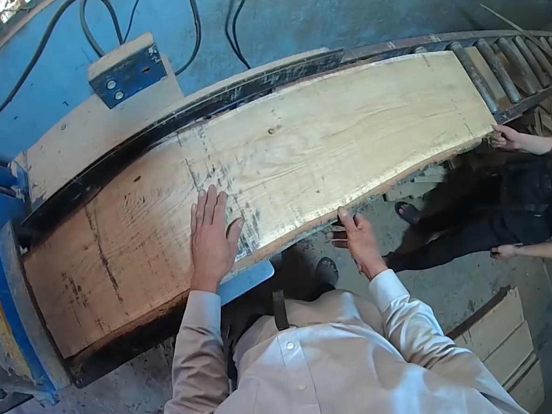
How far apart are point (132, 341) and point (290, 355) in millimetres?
413

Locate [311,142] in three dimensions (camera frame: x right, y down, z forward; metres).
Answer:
(0.077, -0.144, 0.624)

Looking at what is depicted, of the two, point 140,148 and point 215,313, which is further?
point 140,148

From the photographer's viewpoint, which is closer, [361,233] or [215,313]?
[215,313]

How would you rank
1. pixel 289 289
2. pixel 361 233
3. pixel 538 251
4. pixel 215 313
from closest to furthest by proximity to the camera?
1. pixel 215 313
2. pixel 361 233
3. pixel 538 251
4. pixel 289 289

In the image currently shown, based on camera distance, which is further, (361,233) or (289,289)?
(289,289)

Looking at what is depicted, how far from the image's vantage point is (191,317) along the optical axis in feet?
1.504

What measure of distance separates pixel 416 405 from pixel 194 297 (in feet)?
1.291

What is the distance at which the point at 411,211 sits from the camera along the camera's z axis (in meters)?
1.495

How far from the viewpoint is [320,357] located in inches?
13.88

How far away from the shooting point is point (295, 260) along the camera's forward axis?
147.1cm

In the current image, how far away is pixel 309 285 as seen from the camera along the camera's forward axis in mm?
1440

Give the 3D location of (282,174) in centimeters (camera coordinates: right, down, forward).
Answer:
(1.4, -6.9, 60.6)

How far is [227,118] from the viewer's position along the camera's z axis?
0.616m

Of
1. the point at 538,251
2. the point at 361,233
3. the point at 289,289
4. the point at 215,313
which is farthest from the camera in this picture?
the point at 289,289

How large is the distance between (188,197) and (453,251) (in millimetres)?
995

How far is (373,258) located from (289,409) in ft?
1.123

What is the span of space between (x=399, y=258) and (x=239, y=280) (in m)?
1.089

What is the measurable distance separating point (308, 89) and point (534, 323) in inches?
99.59

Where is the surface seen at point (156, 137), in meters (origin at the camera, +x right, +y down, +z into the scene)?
(-0.280, -0.162, 0.608)

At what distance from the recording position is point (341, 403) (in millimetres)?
241

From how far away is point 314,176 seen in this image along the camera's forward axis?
0.605m

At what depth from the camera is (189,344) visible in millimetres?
426
